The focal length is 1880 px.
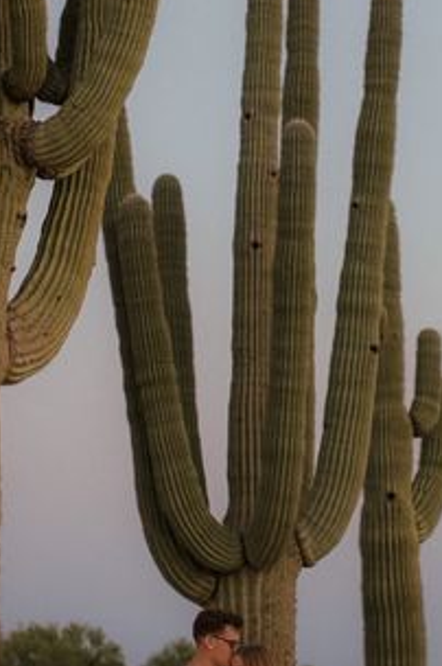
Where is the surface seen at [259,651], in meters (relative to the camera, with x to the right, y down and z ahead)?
(0.16, 1.34, 8.00)

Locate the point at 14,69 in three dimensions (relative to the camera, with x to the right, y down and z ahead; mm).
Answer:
(-1215, -1550, 11053)

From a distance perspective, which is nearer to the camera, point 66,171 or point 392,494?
point 66,171

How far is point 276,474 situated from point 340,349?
1292mm

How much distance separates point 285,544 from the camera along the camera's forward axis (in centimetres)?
1270

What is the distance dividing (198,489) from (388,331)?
10.0 feet

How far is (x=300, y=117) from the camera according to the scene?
14.0m

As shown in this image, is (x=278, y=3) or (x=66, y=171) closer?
(x=66, y=171)

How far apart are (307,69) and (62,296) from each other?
3765 mm

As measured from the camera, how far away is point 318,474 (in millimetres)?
13149

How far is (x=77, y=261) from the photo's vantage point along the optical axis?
1135 cm

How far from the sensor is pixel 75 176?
1138cm

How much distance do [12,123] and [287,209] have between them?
2.45m

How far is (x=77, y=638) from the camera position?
30987mm

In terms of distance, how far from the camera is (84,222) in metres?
11.4

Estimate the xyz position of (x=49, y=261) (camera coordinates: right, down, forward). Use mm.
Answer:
(-1025, -426, 11275)

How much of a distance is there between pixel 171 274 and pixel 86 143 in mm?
2543

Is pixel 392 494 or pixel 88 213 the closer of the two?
pixel 88 213

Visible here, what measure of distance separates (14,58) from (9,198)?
2.74 ft

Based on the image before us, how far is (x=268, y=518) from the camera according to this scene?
1250 cm

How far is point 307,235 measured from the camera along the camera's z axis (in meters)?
12.7
